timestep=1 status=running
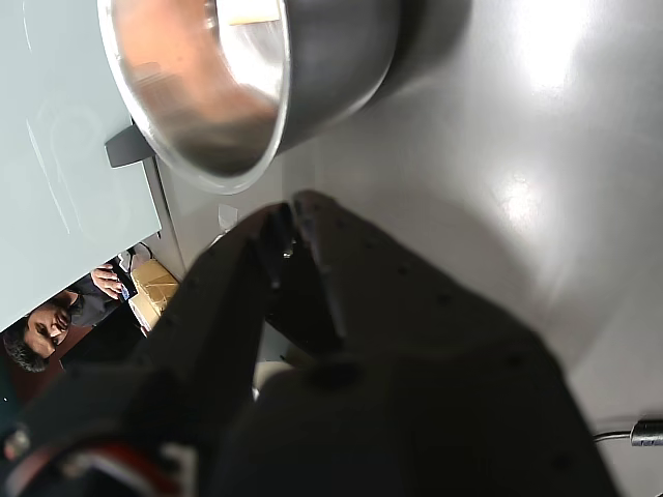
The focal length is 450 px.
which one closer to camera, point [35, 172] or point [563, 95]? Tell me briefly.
point [563, 95]
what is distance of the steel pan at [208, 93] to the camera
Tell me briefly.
314 millimeters from the camera.
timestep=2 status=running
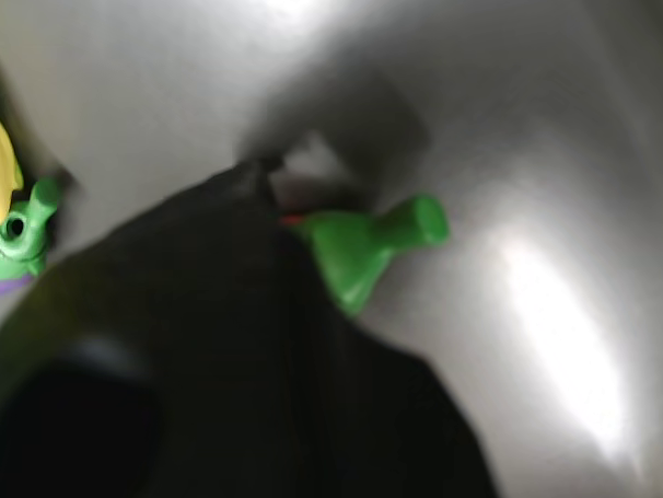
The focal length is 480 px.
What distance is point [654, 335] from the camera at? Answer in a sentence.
Its depth is about 127 millimeters.
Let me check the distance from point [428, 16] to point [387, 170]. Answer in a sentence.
I get 41 millimeters.
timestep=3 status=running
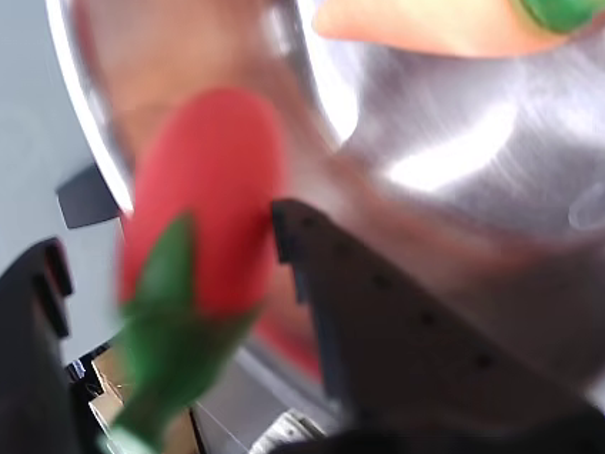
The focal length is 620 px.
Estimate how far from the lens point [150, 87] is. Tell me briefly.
About 221 millimeters.
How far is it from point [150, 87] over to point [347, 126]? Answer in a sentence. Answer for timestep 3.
I'd say 78 millimeters.
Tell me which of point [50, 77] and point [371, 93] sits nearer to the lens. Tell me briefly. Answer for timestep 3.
point [371, 93]
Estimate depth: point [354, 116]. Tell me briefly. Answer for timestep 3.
Somewhere near 238 millimeters.
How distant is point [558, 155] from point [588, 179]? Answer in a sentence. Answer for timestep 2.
It's about 11 millimeters.
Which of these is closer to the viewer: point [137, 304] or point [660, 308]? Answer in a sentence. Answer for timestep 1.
It looks like point [660, 308] is nearer.
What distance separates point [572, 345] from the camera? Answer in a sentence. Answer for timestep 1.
The depth is 248 millimeters.
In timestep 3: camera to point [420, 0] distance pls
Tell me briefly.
Depth: 153 millimeters.
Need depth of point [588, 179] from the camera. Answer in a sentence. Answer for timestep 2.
Point [588, 179] sits about 104 millimeters away.
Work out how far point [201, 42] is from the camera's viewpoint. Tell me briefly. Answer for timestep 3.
Around 228 millimeters.
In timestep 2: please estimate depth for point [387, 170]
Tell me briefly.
Roughly 116 millimeters.
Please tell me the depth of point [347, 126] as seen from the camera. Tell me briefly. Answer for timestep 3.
242 millimeters from the camera.
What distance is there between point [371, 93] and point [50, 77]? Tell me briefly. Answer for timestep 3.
Approximately 271 millimeters.
